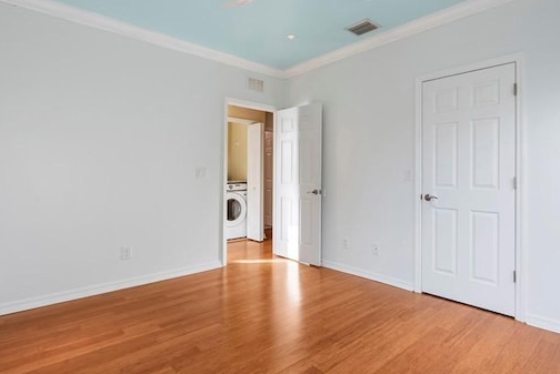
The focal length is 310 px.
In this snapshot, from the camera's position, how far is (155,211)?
359 centimetres

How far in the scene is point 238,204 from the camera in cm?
568

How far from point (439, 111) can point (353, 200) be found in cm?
137

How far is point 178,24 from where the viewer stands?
3.23 m

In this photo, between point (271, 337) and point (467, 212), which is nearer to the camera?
point (271, 337)

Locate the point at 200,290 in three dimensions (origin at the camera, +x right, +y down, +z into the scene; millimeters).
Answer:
(-794, 1043, 3305)

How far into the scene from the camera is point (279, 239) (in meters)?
4.60

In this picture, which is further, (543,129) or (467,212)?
(467,212)

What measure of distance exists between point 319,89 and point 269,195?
296 cm

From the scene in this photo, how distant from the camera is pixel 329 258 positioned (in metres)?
4.03

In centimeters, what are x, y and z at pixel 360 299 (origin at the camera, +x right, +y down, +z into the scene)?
(77, 105, 296)

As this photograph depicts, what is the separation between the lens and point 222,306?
287 centimetres

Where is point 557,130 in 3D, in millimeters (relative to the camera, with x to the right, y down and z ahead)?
(2084, -425, 2206)

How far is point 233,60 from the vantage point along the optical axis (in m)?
4.07

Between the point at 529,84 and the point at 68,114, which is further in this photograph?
the point at 68,114

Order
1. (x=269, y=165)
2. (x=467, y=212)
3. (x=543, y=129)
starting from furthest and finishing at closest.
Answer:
(x=269, y=165), (x=467, y=212), (x=543, y=129)

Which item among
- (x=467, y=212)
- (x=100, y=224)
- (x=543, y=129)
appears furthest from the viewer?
(x=100, y=224)

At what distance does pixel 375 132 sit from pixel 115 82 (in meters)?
2.79

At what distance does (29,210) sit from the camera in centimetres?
289

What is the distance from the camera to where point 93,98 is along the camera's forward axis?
3154 mm

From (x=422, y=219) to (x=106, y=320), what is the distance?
2929 millimetres

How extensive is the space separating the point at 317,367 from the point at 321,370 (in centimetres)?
3

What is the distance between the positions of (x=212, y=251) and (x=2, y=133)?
2317 mm
